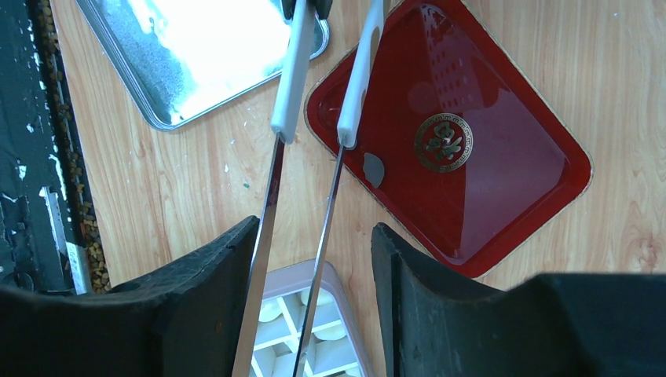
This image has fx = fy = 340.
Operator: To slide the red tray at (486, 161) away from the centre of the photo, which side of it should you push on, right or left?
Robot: left
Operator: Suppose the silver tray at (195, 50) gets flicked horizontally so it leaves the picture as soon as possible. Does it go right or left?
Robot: left
